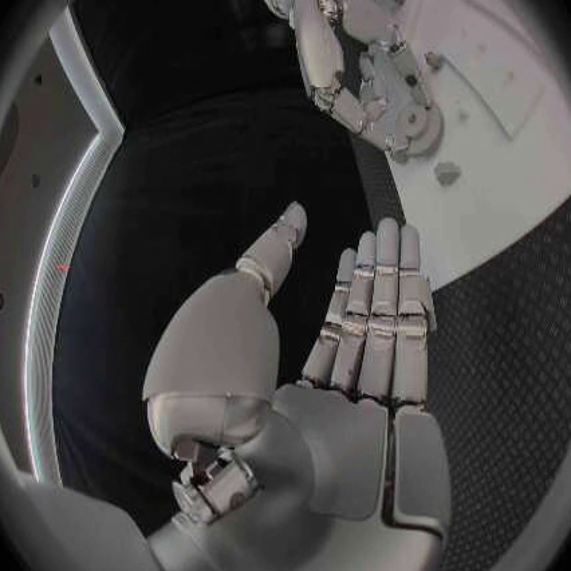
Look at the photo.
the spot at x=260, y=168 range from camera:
799 mm.
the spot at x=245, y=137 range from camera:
849 mm.
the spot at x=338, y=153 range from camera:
834 mm.
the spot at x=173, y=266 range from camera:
689 mm.
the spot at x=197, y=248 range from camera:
707 mm.
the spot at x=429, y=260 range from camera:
185 mm.
